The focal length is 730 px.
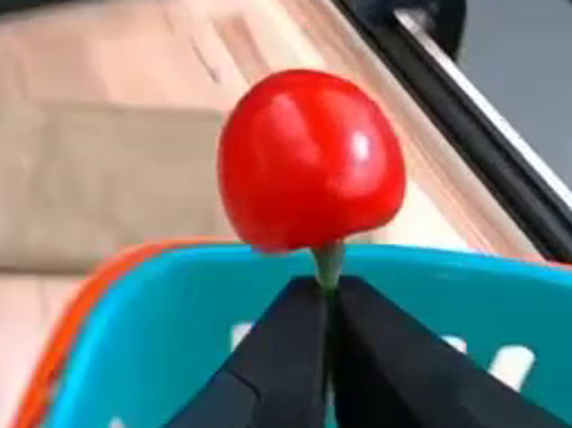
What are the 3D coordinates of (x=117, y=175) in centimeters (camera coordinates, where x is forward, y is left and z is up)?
(40.1, 9.3, 2.2)

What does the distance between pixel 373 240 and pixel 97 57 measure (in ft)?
0.758

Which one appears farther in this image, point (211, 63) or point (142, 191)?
point (211, 63)

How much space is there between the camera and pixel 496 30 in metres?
1.980

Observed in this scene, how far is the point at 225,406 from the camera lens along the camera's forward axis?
0.067 m

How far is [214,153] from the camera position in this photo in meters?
0.415

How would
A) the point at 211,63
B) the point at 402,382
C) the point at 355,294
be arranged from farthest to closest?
the point at 211,63 → the point at 355,294 → the point at 402,382

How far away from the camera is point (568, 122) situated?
1.732m

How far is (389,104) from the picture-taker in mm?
460

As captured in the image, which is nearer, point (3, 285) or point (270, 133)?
point (270, 133)

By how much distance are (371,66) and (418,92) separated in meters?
0.041

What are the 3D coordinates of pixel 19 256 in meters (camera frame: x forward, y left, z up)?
(0.364, 0.135, -0.021)

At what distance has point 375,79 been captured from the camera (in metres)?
0.477

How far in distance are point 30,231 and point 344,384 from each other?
31.2 centimetres

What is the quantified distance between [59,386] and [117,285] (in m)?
0.039

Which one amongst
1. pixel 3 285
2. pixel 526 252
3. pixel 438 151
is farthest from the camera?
pixel 438 151

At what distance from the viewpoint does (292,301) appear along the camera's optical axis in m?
0.095

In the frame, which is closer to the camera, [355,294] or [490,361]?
[355,294]

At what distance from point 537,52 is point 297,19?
5.138 feet

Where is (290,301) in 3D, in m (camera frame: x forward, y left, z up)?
(0.095, -0.001, -0.011)

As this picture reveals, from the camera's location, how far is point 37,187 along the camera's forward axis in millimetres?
390

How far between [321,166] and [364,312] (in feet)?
0.069

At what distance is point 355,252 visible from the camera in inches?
10.13
